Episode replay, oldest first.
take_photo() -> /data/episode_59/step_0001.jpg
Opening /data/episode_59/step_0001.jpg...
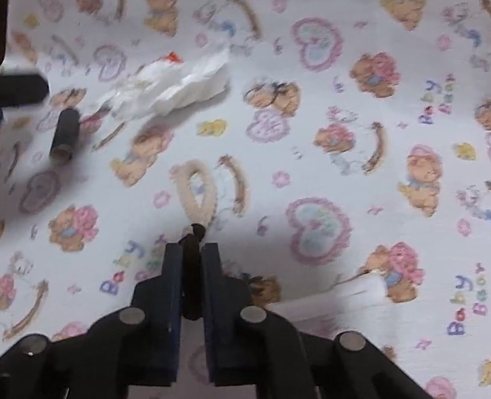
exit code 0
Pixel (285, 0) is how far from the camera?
0.17 metres
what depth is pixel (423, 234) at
0.15 metres
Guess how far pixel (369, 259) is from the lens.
0.14 metres
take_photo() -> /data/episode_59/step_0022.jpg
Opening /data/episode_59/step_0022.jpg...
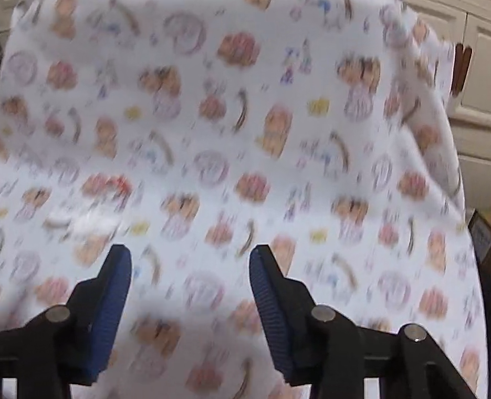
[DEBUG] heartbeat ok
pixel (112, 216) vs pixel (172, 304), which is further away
Pixel (112, 216)
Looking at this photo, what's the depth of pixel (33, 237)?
0.27 metres
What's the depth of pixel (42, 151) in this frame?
0.31 metres
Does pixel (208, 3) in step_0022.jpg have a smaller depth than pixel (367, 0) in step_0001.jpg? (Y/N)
N
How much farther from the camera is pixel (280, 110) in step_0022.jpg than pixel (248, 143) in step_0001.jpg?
0.08 metres
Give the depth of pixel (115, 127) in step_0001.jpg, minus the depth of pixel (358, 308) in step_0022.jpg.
-0.04 metres
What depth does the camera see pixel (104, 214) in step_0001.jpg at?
0.16 metres
